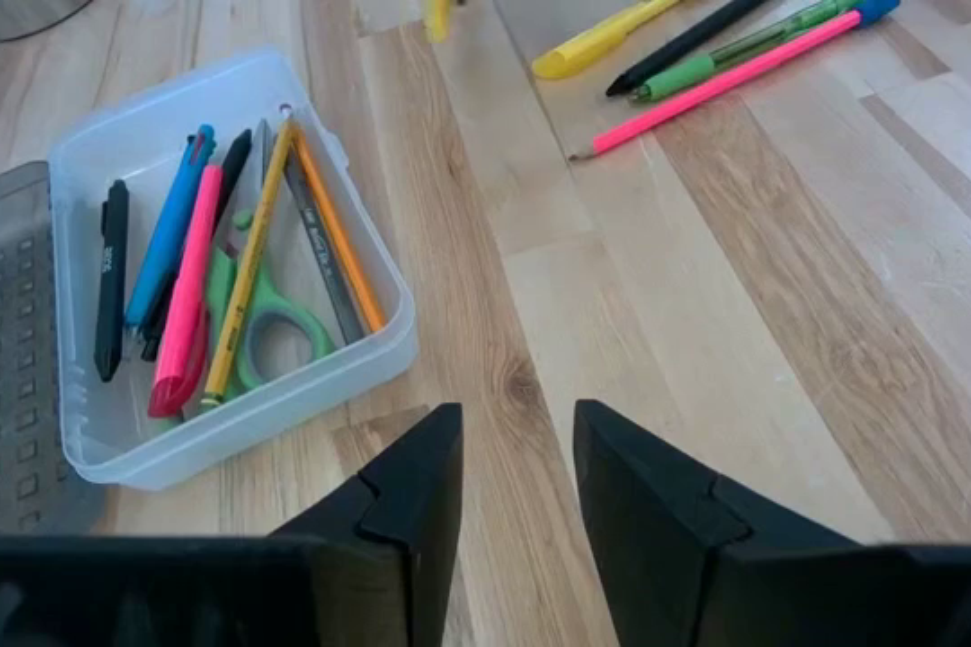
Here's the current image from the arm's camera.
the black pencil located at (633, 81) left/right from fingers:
right 7 centimetres
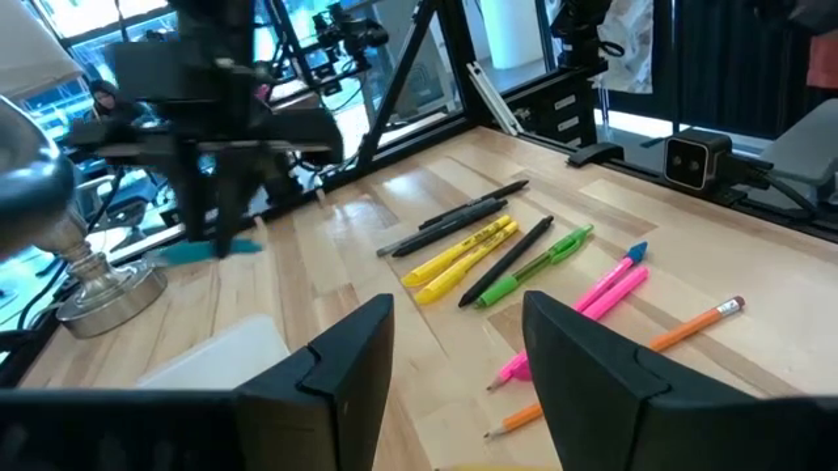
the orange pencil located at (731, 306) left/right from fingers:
right 19 centimetres
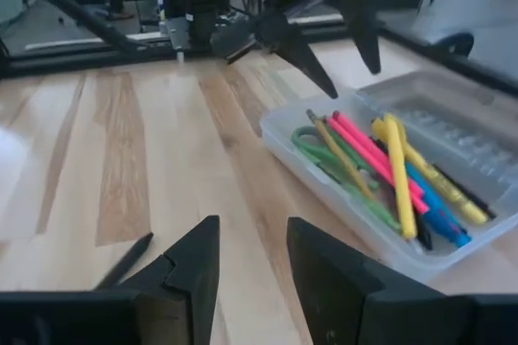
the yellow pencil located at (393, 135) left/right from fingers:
right 15 centimetres
